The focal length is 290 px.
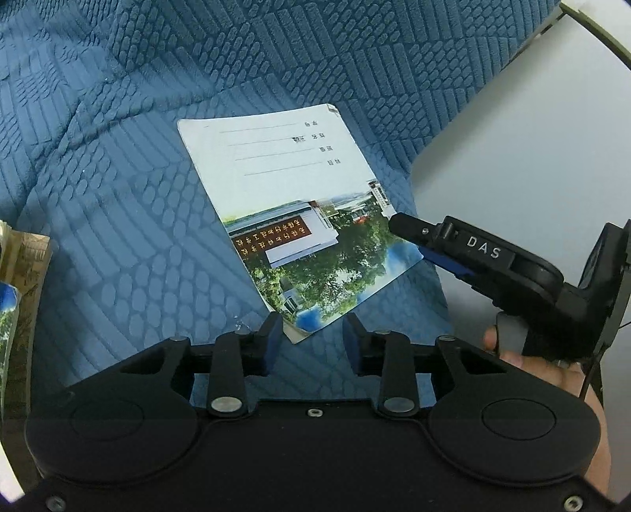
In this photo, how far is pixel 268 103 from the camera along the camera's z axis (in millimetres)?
259

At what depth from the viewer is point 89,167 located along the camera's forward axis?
15.3 centimetres

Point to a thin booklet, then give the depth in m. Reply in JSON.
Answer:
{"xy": [292, 221], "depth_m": 0.216}

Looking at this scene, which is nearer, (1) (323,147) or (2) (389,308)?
(2) (389,308)

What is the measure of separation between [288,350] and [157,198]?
4.96 inches

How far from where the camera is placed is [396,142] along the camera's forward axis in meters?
0.315

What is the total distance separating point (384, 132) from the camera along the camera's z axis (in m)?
0.306

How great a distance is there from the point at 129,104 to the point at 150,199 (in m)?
0.098

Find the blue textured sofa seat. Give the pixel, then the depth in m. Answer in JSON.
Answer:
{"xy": [118, 244], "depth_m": 0.146}

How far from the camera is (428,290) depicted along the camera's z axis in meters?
0.266

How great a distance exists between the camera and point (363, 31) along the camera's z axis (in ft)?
0.682

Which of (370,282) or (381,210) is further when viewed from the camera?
(381,210)

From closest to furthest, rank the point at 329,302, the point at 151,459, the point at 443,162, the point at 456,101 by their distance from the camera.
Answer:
the point at 151,459 → the point at 329,302 → the point at 456,101 → the point at 443,162

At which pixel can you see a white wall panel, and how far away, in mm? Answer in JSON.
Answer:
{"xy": [532, 138], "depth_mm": 269}

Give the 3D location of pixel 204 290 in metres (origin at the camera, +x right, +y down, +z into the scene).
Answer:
(-0.063, 0.021, 0.163)

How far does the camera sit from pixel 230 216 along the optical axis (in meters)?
0.192

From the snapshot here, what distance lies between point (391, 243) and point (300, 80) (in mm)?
178

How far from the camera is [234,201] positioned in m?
0.198

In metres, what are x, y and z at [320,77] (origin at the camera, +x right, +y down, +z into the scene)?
(0.005, -0.170, 0.255)

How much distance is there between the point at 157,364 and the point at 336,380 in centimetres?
12.4
